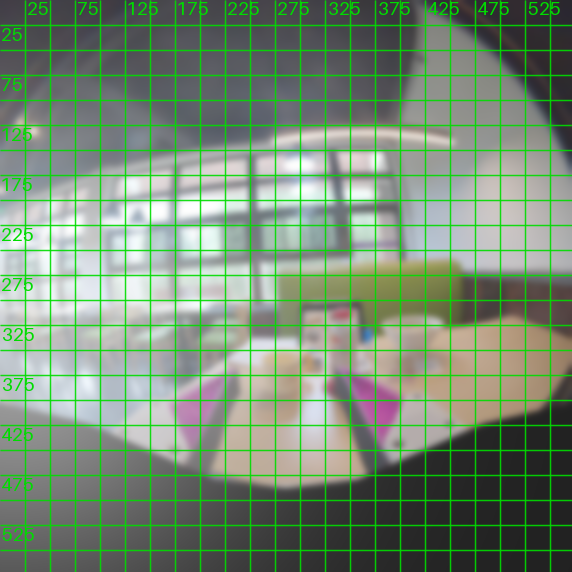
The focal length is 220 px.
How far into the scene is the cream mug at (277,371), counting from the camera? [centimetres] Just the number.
44
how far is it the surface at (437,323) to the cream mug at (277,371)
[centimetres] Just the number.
50
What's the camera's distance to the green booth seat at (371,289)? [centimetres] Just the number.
131
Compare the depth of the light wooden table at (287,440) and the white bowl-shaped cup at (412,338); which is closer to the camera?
light wooden table
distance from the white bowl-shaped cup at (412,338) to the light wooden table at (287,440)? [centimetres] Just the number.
40
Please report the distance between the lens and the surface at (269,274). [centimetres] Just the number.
331
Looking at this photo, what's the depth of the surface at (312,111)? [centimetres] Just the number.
227
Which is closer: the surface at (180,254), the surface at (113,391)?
surface at (113,391)
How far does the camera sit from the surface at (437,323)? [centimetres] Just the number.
57
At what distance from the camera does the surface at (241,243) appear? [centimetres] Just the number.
328
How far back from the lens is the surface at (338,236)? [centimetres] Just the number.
309
